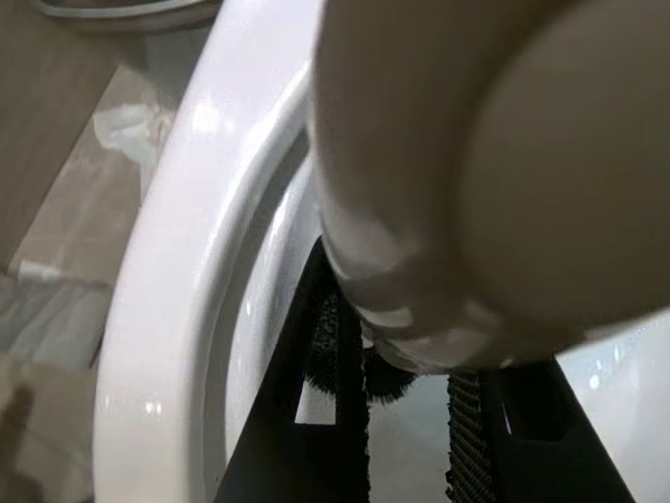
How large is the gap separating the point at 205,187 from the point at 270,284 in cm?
7.6

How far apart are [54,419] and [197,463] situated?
1.794ft

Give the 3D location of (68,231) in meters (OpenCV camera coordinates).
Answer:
(-0.319, -0.024, 0.741)

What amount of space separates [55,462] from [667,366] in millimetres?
675

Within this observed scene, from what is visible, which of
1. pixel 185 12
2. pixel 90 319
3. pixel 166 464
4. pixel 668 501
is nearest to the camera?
pixel 166 464

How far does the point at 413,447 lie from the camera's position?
37.6 cm

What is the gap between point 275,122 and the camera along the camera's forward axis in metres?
0.263

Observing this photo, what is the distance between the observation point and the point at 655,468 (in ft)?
1.092

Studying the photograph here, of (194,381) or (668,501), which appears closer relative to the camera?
(194,381)

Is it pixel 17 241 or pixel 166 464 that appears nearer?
pixel 166 464

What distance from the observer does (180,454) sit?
10.42 inches

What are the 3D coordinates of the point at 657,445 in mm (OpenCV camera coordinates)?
(182, 110, 338)

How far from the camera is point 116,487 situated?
0.266 meters

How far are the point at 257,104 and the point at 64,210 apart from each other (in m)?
0.558

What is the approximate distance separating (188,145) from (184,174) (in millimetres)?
12

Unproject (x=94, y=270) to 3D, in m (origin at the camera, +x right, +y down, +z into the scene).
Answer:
(-0.286, 0.023, 0.733)

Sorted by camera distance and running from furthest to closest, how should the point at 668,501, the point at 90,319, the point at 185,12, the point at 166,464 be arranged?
the point at 90,319 → the point at 185,12 → the point at 668,501 → the point at 166,464

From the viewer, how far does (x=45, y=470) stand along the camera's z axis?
0.727 m

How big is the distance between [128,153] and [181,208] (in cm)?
49.4

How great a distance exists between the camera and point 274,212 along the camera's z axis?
0.955ft

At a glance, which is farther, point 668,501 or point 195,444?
point 668,501

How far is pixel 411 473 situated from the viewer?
14.67 inches

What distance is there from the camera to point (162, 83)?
0.596 meters
